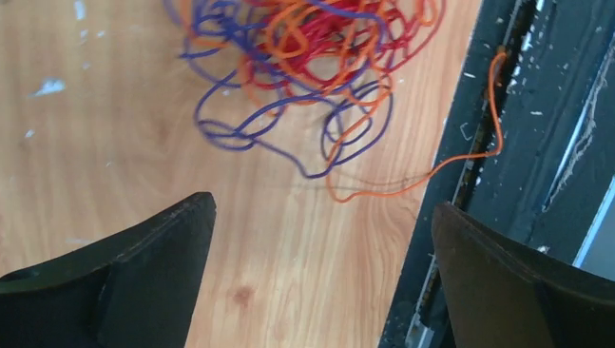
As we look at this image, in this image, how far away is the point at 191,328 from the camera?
0.961ft

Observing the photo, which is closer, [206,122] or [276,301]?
[206,122]

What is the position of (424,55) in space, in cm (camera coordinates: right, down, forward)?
(7.0, -7.1, 23.9)

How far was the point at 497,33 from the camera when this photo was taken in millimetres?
248

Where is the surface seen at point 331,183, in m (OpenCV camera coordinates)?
(0.016, 0.006, 0.265)

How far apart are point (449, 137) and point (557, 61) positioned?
0.085 metres

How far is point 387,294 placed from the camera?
0.317 metres

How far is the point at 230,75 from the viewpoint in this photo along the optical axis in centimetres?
22.3

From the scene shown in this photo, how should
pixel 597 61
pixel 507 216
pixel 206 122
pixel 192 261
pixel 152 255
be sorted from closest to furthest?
pixel 152 255, pixel 192 261, pixel 206 122, pixel 597 61, pixel 507 216

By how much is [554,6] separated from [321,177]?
0.180 m

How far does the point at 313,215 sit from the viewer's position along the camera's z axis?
27.2 centimetres

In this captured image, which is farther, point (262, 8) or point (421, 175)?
point (421, 175)

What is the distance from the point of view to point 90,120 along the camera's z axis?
0.219m

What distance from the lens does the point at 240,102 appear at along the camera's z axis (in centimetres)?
23.1

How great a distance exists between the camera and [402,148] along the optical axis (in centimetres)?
26.4

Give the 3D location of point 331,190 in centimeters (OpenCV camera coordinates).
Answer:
(1.6, 1.1, 26.7)

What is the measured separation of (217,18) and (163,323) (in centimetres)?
15.1

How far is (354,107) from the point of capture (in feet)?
0.804

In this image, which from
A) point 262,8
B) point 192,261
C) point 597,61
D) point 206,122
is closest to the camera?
point 192,261

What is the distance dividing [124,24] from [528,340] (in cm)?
21.1

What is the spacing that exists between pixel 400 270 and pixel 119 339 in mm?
250

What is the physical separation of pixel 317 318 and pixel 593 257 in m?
0.242
